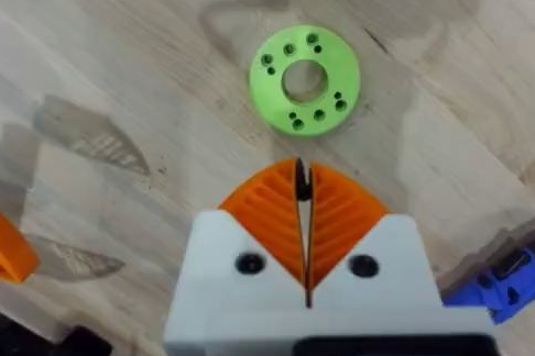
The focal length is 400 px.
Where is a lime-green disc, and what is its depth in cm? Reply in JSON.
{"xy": [305, 81], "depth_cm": 33.3}
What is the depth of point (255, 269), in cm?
11.9
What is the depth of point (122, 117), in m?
0.346
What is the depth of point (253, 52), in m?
0.329
